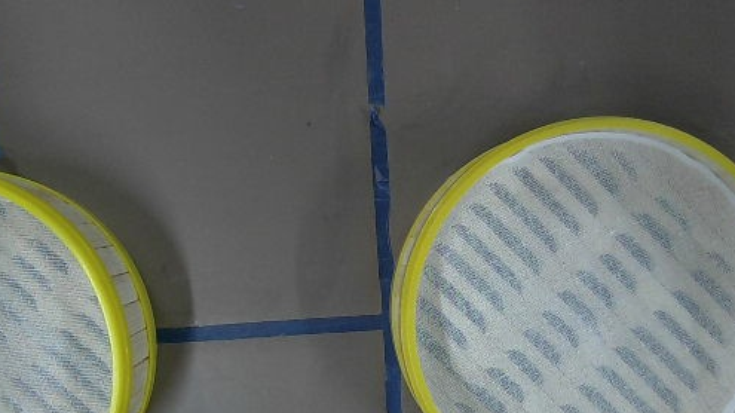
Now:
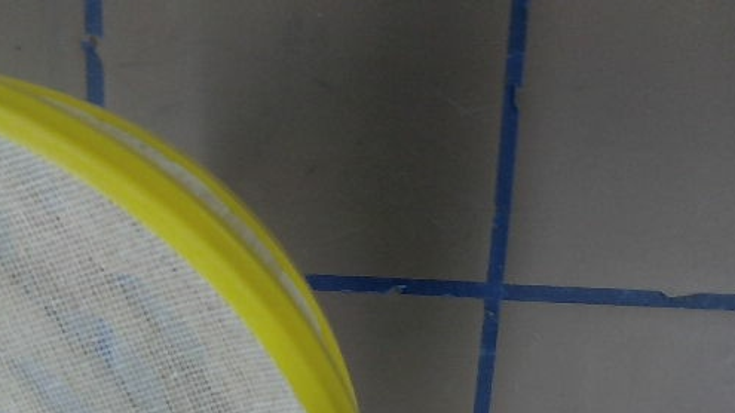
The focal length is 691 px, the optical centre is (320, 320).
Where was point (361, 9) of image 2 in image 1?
[618, 53]
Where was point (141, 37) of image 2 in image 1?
[420, 101]
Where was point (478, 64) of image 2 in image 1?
[729, 89]
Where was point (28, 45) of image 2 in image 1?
[318, 120]
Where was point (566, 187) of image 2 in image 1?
out of view
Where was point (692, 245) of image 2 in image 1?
out of view
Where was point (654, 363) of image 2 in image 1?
out of view
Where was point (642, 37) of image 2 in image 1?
out of view
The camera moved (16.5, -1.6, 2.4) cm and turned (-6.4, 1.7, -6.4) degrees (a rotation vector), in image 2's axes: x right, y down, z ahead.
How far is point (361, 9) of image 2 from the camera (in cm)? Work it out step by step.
Same point in image 1: (618, 53)
Lens distortion: small
Without the rotation = (618, 53) rotated by (6.4, -1.7, 6.4) degrees = (641, 0)
Shift in x = 641 - 361 = 280 px
Pixels from centre = 641 - 320 = 321 px
Depth = (focal length * move right - pixels from centre * move ahead) / shift = (691 * 16.5 - 321 * 2.4) / 280 = (11401.5 - 770.4) / 280 = 10631.1 / 280 = 38.0 cm
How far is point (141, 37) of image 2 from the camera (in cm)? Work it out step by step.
Same point in image 1: (420, 101)
Lens distortion: small
Without the rotation = (420, 101) rotated by (6.4, -1.7, 6.4) degrees = (432, 26)
Shift in x = 432 - 141 = 291 px
Pixels from centre = 432 - 320 = 112 px
Depth = (focal length * move right - pixels from centre * move ahead) / shift = (691 * 16.5 - 112 * 2.4) / 291 = (11401.5 - 268.8) / 291 = 11132.7 / 291 = 38.3 cm
